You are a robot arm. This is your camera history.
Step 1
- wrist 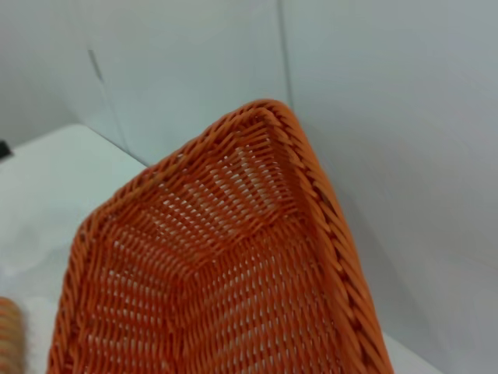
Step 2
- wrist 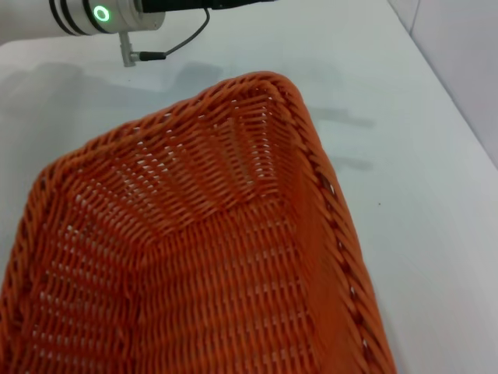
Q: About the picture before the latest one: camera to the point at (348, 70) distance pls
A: ~30.3 centimetres
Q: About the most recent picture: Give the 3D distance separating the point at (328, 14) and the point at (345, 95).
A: ~21.5 centimetres
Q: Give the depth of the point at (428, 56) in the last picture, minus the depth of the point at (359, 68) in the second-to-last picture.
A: 31.6 centimetres
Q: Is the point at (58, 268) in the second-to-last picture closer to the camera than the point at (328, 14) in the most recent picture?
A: yes
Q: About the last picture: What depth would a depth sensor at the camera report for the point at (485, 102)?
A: ~49.2 centimetres
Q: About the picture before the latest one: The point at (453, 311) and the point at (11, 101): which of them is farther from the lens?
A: the point at (11, 101)
